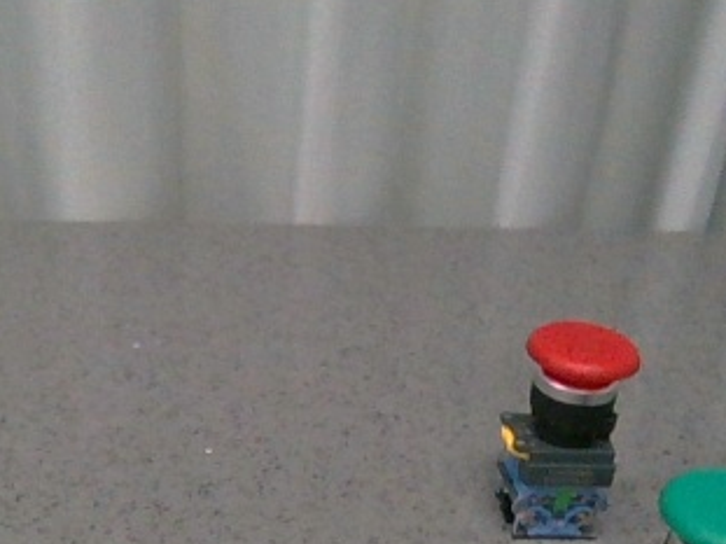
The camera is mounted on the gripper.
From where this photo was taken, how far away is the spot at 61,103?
around 24.2 in
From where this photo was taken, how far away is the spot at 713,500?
around 10.1 in
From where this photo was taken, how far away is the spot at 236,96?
around 25.2 in
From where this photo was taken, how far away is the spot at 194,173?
around 25.9 in
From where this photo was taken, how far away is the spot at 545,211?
around 27.1 in
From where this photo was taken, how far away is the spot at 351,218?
around 26.5 in
